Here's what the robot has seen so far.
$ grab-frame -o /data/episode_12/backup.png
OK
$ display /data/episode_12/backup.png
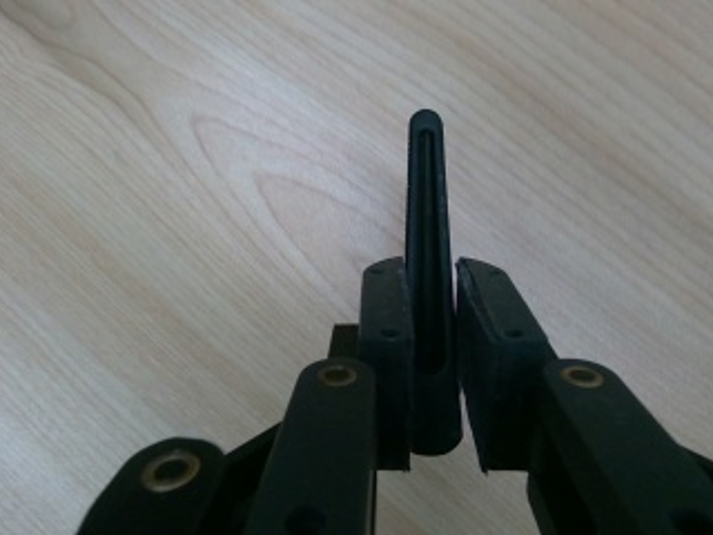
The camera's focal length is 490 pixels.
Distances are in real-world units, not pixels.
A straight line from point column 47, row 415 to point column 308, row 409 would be 11.8 cm long.
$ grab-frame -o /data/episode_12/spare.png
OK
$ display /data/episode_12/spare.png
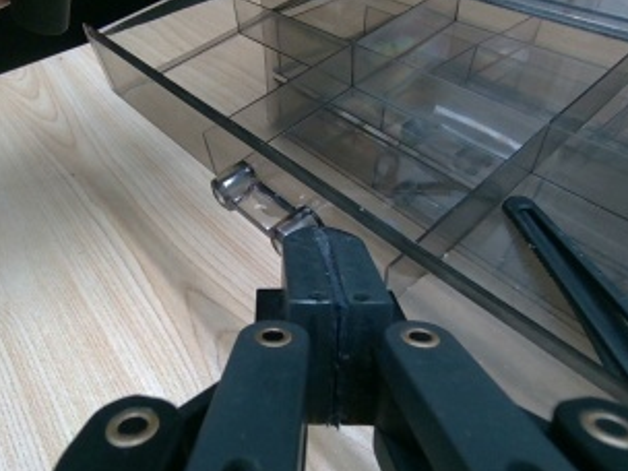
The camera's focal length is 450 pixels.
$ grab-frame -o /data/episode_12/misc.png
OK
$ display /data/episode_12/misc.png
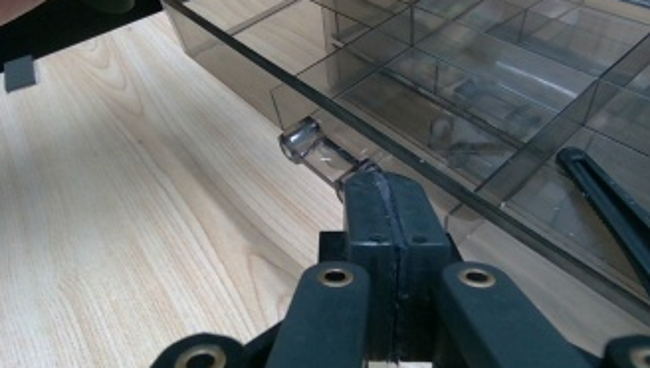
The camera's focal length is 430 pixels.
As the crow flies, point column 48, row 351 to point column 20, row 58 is 27.7 cm.
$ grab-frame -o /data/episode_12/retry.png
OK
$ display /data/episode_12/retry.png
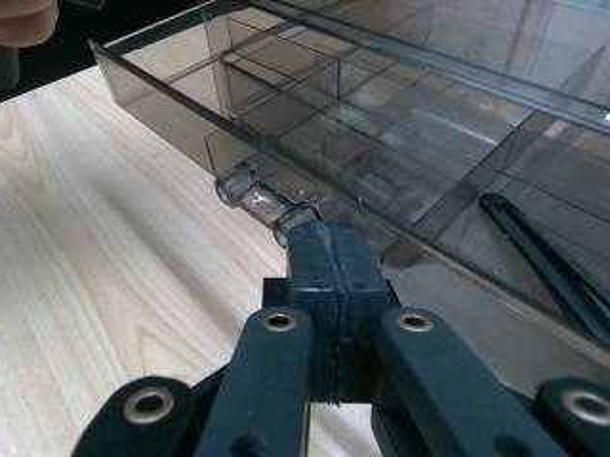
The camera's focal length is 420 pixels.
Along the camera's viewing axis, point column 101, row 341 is 18.4 cm out.
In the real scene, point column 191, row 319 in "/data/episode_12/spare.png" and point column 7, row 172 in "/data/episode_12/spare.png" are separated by 16.4 cm, point to point.
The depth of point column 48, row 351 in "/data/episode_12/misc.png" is 18.0 cm.
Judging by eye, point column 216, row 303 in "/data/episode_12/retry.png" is 19.5 cm from the camera.
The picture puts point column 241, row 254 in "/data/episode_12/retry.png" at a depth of 21.4 cm.
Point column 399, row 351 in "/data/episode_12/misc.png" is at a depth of 8.0 cm.
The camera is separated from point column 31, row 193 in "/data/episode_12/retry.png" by 25.5 cm.
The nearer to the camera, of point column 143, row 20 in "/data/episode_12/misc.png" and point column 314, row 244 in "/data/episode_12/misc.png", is point column 314, row 244 in "/data/episode_12/misc.png".
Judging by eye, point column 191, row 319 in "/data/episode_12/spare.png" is 18.6 cm from the camera.
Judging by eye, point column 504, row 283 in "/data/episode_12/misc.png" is 6.7 cm from the camera.
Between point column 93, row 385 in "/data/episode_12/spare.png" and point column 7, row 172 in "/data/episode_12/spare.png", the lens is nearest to point column 93, row 385 in "/data/episode_12/spare.png".
